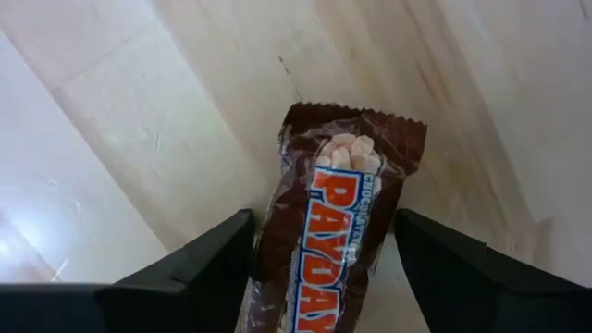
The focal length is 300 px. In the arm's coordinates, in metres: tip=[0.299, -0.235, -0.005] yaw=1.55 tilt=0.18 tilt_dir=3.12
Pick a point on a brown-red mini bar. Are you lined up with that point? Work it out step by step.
Brown-red mini bar: at (335, 230)
Where the gripper would land: (326, 221)
Error right in the image ≈ 0.000 m
Error up in the image ≈ 0.006 m (measured parallel to the ground, though from here the point appears below the landing spot)
Image right, in the arm's axes = (cos(yaw), sin(yaw)) = (cos(1.55), sin(1.55)) = (0.021, 1.000)
Image up, in the arm's axes = (-sin(yaw), cos(yaw)) = (-1.000, 0.021)
Move = error right * image right + error up * image up = 0.000 * (0.021, 1.000) + 0.006 * (-1.000, 0.021) = (-0.006, 0.000) m
Goal = tip + move = (0.299, -0.235) + (-0.006, 0.000) = (0.293, -0.235) m
Length of the move = sqrt((-0.006)^2 + 0.000^2) = 0.006 m
Lined up (within 0.02 m)? 0.006 < 0.02, so yes
